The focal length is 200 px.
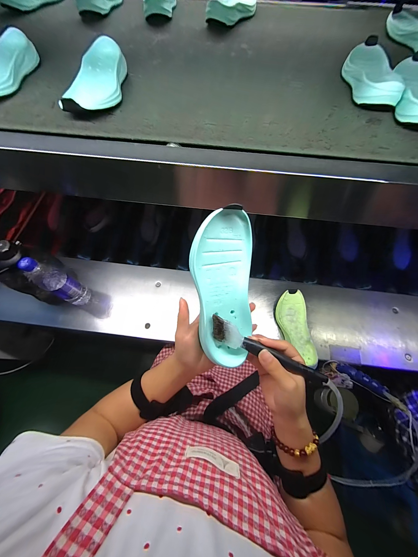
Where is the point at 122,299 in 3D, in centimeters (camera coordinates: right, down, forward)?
(-28.5, 6.8, 67.7)

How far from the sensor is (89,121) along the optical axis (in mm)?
373

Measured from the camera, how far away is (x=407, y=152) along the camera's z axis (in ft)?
1.136

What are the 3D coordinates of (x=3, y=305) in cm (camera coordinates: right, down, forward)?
(-67.8, 9.0, 68.0)

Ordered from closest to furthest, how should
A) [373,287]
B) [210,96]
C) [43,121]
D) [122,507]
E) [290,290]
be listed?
[122,507], [43,121], [210,96], [290,290], [373,287]

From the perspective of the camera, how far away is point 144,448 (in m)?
0.237

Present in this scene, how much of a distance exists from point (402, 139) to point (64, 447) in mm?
673

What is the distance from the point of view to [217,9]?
1.692 feet

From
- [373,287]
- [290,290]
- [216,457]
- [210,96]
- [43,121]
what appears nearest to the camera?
[216,457]

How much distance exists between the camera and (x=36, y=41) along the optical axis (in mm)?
506

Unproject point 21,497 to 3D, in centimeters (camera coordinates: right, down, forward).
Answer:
(-13.6, 15.9, 15.2)

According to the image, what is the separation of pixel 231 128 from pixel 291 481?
57.0cm

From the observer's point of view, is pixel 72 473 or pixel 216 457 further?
pixel 216 457

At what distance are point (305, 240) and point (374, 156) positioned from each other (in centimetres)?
46.6

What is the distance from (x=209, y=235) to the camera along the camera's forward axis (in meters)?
0.282

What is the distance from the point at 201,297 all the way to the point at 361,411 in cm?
121.2

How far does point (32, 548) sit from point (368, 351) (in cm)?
76.0

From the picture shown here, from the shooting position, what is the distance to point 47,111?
0.387 metres

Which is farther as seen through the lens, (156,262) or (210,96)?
(156,262)

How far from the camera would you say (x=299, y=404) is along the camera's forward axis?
0.874 feet

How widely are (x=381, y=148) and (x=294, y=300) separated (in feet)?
1.365

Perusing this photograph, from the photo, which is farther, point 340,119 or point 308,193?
point 308,193

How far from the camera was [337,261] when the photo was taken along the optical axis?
31.46 inches
